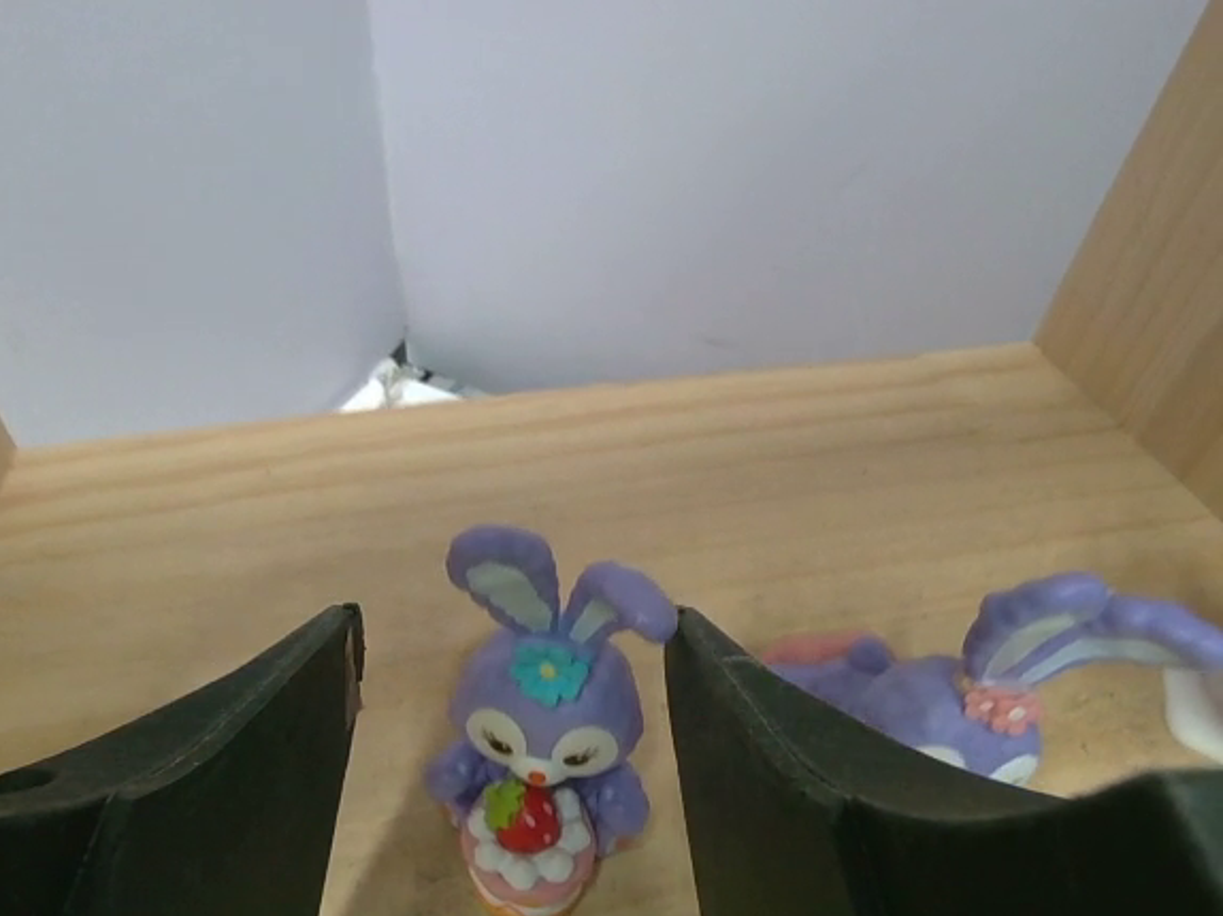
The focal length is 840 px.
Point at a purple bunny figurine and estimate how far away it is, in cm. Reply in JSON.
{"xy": [537, 787], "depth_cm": 16.2}
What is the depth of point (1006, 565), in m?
0.244
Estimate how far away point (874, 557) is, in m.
0.245
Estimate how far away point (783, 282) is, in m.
0.515
